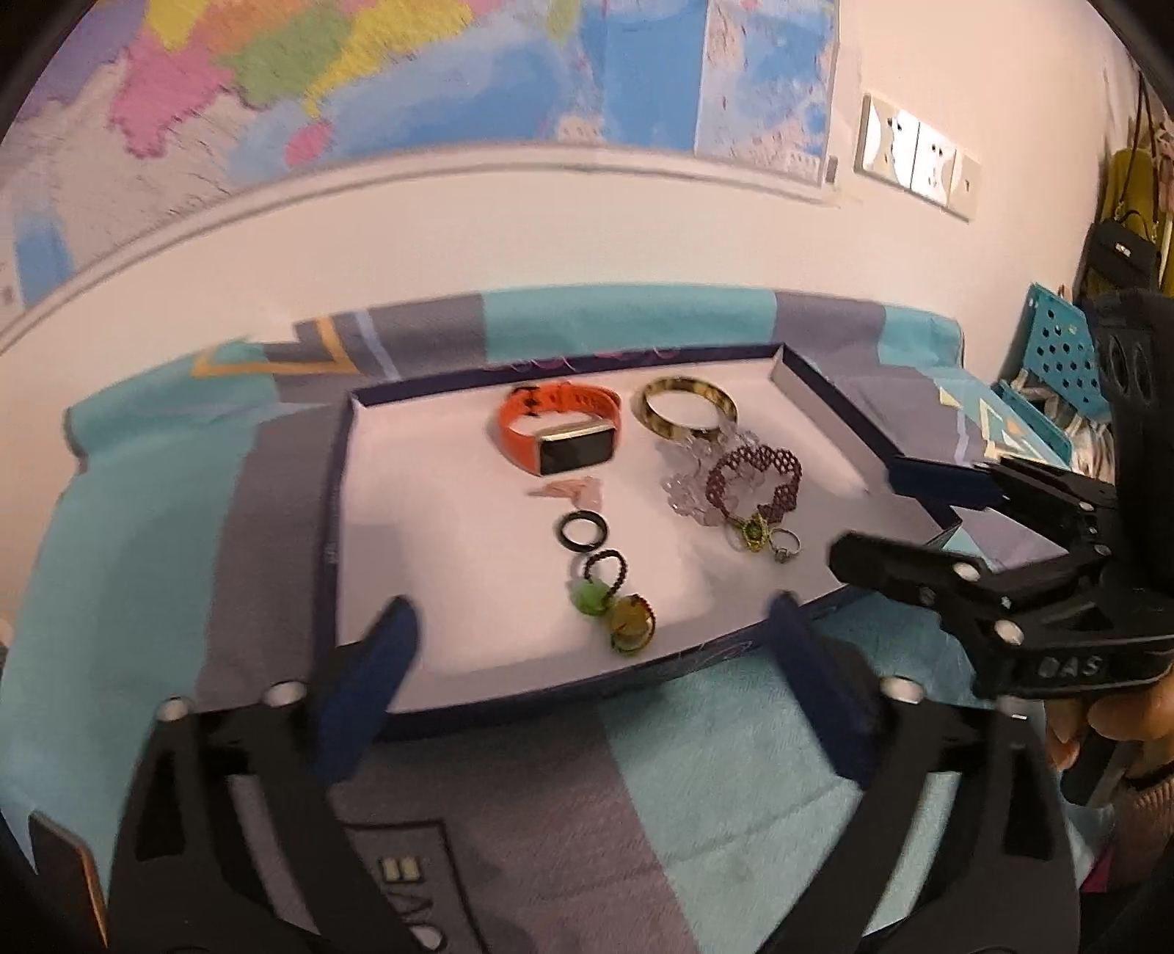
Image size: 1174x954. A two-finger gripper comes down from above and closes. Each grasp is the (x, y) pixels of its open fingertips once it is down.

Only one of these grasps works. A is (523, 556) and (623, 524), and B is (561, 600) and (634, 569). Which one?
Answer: B

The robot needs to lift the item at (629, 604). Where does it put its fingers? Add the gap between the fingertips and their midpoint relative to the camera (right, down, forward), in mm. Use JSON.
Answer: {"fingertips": [[545, 607], [652, 569]], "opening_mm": 48, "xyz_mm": [4, 46, 177]}

